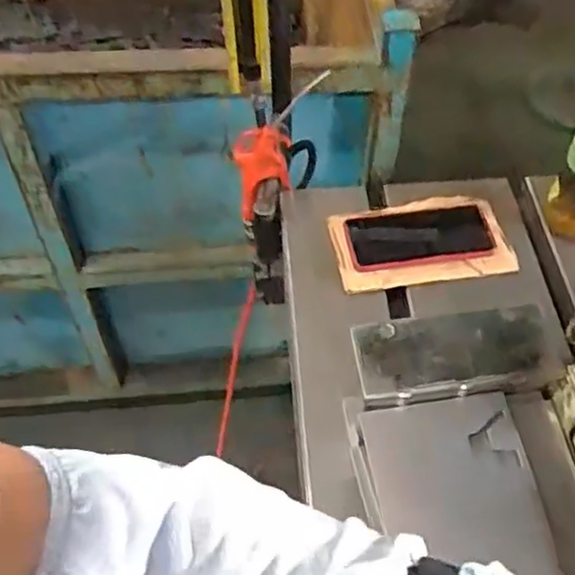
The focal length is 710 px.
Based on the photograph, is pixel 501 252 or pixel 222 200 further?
pixel 222 200

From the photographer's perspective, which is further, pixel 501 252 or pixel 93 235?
pixel 93 235

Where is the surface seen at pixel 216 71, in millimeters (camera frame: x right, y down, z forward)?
(-101, -310, 1035)

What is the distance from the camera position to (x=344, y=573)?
1.156ft

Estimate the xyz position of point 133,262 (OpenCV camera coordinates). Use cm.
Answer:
(-29.8, -4.9, 139.0)

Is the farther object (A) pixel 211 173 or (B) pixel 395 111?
(A) pixel 211 173

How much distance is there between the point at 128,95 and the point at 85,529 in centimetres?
86.2

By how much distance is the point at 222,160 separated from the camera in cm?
127.7

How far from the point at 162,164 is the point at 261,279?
1.523ft

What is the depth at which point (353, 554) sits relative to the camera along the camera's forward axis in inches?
14.17

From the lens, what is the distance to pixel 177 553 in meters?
0.356

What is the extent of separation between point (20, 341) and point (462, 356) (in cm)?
126.6

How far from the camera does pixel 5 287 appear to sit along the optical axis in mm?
1407

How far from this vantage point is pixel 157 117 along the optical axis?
120.1 centimetres

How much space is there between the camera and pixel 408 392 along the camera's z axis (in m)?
0.564

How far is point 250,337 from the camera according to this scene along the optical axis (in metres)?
1.720

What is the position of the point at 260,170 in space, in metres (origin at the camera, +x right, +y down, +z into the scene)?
(-0.033, -0.143, 0.878)

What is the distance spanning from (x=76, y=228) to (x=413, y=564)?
1.080 metres

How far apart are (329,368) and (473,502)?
27.8cm

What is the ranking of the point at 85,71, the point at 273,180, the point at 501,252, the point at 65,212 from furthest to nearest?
the point at 65,212
the point at 85,71
the point at 273,180
the point at 501,252

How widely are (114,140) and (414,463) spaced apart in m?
0.827

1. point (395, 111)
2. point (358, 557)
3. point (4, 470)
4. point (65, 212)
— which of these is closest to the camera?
point (4, 470)

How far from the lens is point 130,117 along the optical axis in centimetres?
120.4
